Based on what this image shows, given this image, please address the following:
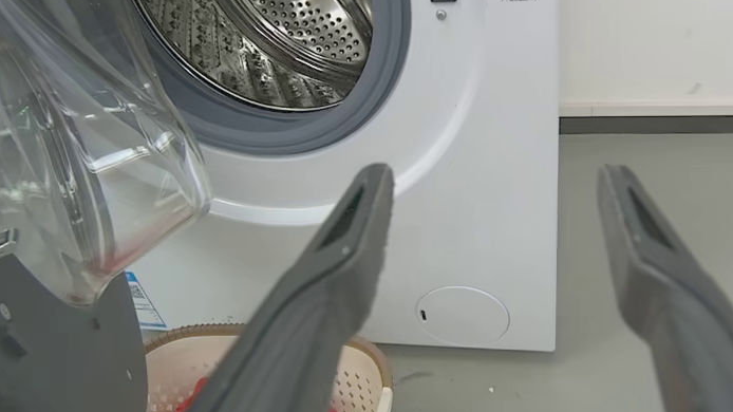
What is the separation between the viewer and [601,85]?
3.285 feet

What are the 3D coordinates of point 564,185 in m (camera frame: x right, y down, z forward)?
(0.376, -0.037, 0.962)

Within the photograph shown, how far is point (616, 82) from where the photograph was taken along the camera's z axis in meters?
0.989

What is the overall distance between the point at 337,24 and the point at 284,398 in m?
0.878

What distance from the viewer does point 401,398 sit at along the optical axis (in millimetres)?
694

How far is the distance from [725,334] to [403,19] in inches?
17.06

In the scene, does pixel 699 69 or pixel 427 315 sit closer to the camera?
pixel 427 315

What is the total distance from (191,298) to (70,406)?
1.613ft

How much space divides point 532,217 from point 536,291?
0.365 feet

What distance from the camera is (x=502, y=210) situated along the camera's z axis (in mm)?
532

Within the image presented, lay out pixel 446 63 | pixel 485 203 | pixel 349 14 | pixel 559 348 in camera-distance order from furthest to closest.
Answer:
pixel 349 14, pixel 559 348, pixel 485 203, pixel 446 63

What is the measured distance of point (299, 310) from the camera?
0.085 metres

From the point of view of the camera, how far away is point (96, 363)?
325mm

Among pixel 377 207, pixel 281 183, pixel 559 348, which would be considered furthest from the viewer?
pixel 559 348

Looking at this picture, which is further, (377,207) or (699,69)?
(699,69)

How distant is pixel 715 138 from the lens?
0.974 meters

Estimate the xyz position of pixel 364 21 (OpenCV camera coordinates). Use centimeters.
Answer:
(-0.6, -30.3, 85.5)

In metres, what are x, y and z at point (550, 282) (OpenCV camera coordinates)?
(0.207, 0.089, 0.580)

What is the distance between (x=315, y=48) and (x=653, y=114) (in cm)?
69.2

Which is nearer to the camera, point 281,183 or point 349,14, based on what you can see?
point 281,183

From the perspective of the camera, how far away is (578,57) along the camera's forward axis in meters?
0.978

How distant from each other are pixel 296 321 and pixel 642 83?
3.569 feet

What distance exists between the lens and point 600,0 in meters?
0.902
